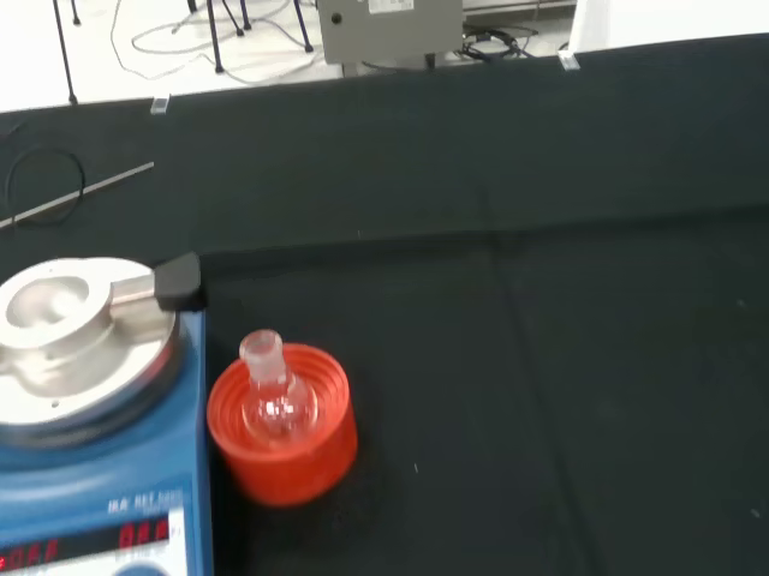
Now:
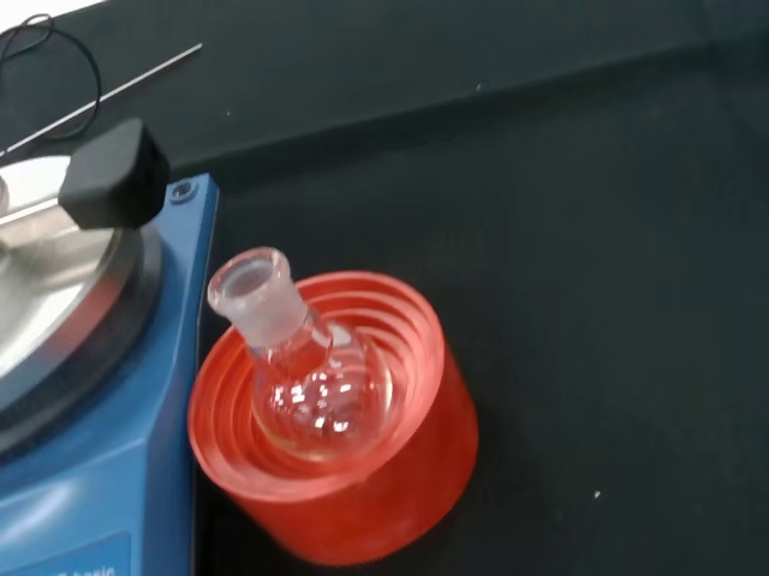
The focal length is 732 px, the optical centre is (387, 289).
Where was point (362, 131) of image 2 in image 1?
[283, 252]
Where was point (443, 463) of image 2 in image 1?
[343, 449]
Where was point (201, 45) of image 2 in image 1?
[153, 163]
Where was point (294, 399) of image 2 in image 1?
[268, 410]
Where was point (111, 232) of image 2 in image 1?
[170, 314]
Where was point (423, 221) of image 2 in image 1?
[325, 317]
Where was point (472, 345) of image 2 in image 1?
[354, 392]
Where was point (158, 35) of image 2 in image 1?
[115, 147]
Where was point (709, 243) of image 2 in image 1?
[479, 347]
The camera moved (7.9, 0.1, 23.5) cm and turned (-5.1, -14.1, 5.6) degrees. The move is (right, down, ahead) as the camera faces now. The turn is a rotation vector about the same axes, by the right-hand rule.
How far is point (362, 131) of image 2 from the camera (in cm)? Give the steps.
Match in image 1: (283, 252)
Lens distortion: small
With the camera's turn undone = (283, 252) rotated by (5.1, 14.1, -5.6) degrees = (457, 188)
Shift in x = 457 - 362 = 95 px
Pixels from centre = 457 - 387 = 70 px
Depth = (focal length * move right - pixels from centre * move ahead) / shift = (732 * 7.9 - 70 * 23.5) / 95 = (5782.8 - 1645) / 95 = 4137.8 / 95 = 43.6 cm
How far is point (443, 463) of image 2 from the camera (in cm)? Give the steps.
Match in image 1: (343, 449)
Lens distortion: small
With the camera's turn undone = (343, 449) rotated by (5.1, 14.1, -5.6) degrees = (537, 379)
Shift in x = 537 - 443 = 94 px
Pixels from centre = 537 - 387 = 150 px
Depth = (focal length * move right - pixels from centre * move ahead) / shift = (732 * 7.9 - 150 * 23.5) / 94 = (5782.8 - 3525) / 94 = 2257.8 / 94 = 24.0 cm
